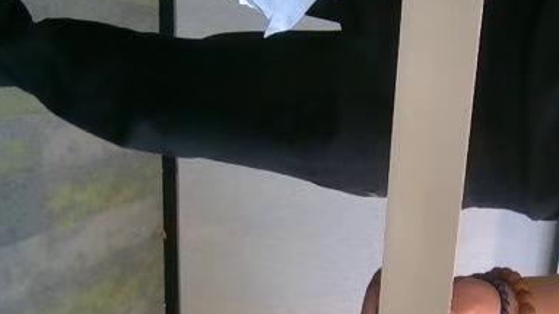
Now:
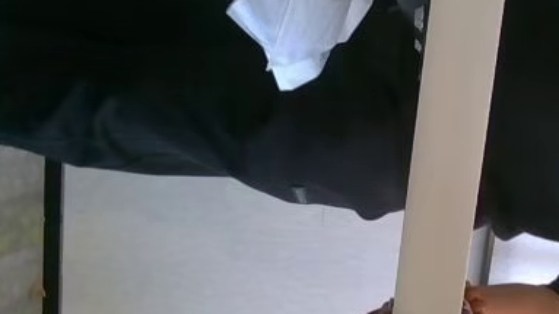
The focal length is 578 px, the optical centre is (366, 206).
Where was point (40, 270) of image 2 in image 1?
[161, 215]
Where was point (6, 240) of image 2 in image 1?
[134, 188]
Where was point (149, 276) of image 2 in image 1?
[253, 219]
